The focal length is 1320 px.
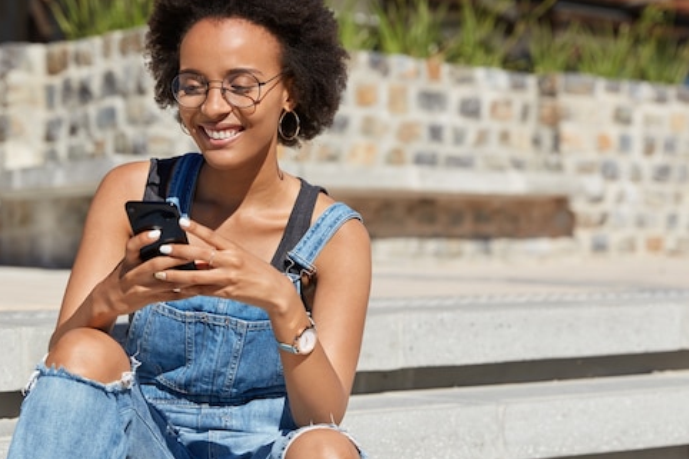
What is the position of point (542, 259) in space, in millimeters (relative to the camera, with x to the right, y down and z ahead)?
(1599, 243, 10680)

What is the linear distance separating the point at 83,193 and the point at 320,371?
20.8ft

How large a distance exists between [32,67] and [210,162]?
704cm

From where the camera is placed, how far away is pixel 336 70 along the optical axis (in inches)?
118

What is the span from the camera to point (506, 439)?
3.79m

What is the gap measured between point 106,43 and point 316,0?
604cm

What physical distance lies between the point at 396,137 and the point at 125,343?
270 inches

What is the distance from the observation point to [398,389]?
13.5ft

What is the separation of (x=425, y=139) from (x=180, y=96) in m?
7.15

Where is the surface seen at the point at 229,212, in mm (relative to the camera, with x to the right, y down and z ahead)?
(-255, -38, 2933)

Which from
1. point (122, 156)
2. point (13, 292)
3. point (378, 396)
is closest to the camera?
point (378, 396)

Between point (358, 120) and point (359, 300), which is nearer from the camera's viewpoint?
point (359, 300)

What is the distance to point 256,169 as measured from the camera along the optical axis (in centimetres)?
290

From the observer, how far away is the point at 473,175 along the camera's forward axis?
9655 millimetres

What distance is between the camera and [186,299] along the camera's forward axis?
8.78ft

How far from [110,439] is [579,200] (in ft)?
29.1

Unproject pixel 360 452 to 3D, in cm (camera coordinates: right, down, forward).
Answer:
(3, 42, 249)

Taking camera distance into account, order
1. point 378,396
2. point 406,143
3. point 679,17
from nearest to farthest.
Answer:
point 378,396 < point 406,143 < point 679,17

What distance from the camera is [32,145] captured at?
9551mm

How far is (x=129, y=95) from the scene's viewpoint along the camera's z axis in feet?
27.7

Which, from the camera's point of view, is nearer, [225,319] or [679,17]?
[225,319]

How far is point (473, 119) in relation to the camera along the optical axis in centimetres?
1022
